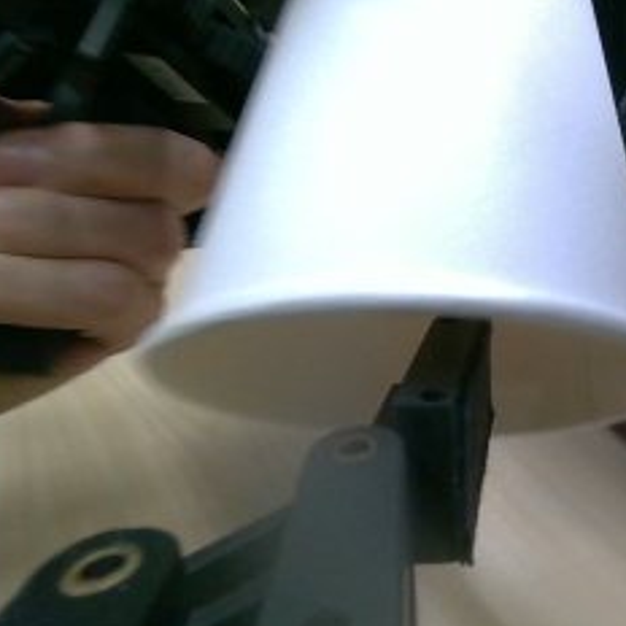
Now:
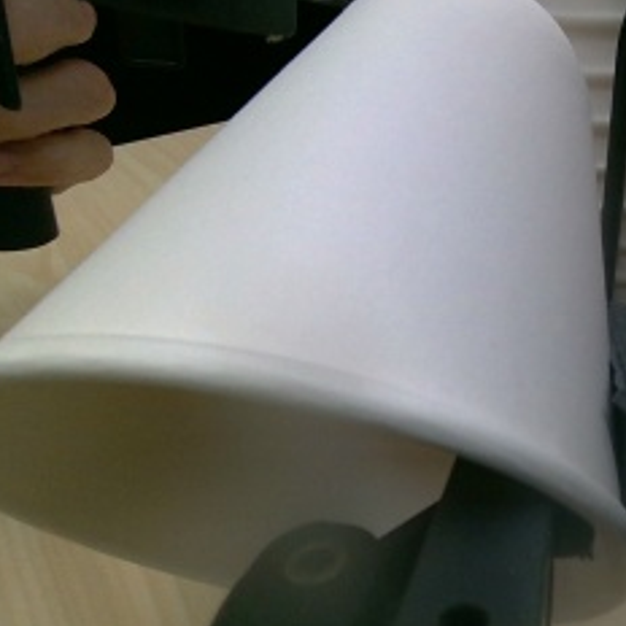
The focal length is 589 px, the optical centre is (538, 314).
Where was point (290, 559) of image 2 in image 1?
on the gripper
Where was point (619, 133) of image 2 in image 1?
out of view
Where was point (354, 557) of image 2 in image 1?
on the gripper
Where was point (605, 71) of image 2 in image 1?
out of view
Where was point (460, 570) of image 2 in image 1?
on the gripper
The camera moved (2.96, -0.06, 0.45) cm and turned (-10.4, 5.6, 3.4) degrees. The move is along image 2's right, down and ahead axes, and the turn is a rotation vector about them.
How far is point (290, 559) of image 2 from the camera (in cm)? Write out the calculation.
Match in image 1: it moves with the camera, so can't triangulate
Depth by eye ≈ 5.5 cm
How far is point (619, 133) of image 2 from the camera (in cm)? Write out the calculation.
Match in image 1: out of view, so can't triangulate
Depth by eye ≈ 17.5 cm
